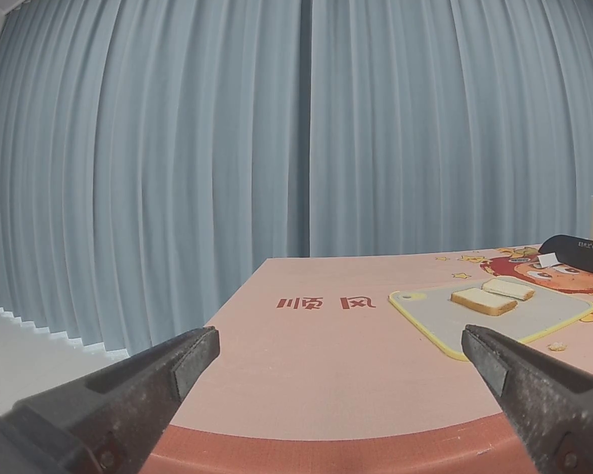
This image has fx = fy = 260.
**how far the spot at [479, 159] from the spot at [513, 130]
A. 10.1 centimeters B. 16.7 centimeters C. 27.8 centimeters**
C.

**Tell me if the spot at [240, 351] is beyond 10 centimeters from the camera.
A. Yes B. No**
A.

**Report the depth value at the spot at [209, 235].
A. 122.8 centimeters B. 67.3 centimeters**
A.

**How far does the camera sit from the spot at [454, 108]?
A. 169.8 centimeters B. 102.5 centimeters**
B.

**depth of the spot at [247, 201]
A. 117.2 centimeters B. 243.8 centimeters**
A.

